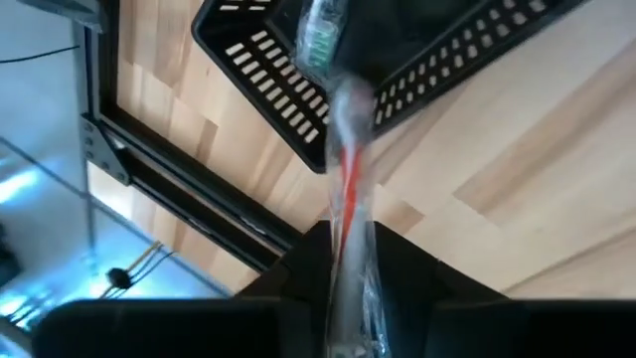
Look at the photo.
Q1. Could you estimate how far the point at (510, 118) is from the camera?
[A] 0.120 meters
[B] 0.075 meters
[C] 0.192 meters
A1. [C] 0.192 meters

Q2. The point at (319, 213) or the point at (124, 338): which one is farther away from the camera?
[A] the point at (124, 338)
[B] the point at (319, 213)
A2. [B] the point at (319, 213)

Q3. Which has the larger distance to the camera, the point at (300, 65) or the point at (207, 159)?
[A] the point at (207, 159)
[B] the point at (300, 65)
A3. [A] the point at (207, 159)

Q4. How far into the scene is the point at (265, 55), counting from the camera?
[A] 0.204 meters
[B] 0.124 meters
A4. [A] 0.204 meters

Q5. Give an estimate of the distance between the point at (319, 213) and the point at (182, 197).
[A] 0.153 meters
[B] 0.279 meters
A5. [A] 0.153 meters

